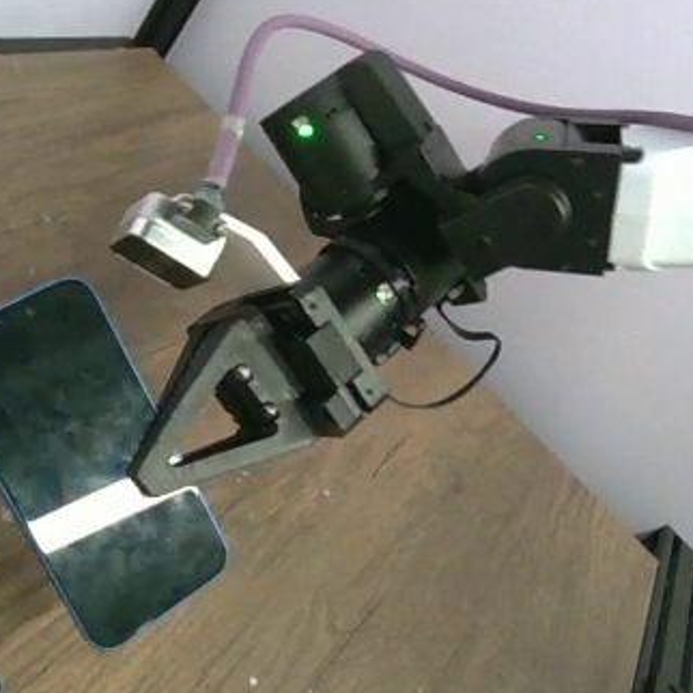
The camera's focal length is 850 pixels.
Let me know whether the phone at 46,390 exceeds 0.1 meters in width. No.
